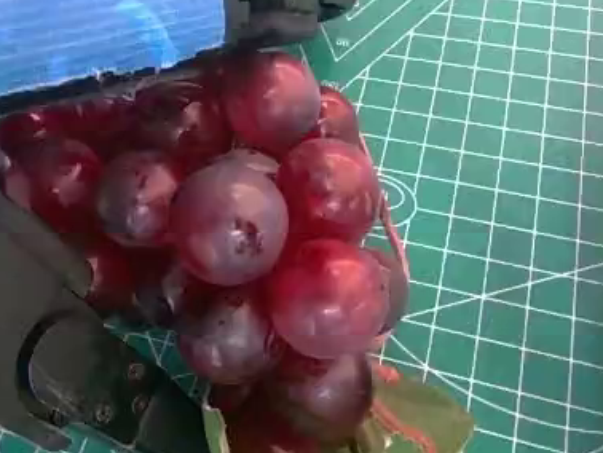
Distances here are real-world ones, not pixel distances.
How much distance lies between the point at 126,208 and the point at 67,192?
0.013 meters

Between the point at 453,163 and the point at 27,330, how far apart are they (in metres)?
0.114

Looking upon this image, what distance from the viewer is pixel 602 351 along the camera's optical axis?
0.456 ft

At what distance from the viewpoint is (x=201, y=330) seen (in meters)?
0.100

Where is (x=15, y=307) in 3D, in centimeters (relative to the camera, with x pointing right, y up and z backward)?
(-3.8, -1.1, -8.0)

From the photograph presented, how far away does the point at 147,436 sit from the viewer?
0.315 ft

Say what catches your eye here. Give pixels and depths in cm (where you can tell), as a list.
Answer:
- green leaf (369, 452)
- green cutting mat (573, 118): 16.8 cm
- grapes (238, 230): 9.3 cm

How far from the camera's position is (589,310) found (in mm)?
143

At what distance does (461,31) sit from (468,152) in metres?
0.043

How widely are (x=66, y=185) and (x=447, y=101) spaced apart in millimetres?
109

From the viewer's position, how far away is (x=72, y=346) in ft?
0.280

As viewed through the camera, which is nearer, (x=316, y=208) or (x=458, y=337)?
(x=316, y=208)

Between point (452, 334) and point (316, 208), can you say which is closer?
point (316, 208)

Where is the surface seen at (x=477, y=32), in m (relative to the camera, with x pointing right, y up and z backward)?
(0.051, 0.056, -0.184)

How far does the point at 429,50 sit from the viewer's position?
18.1 cm

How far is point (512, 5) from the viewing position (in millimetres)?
188

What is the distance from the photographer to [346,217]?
0.333 feet
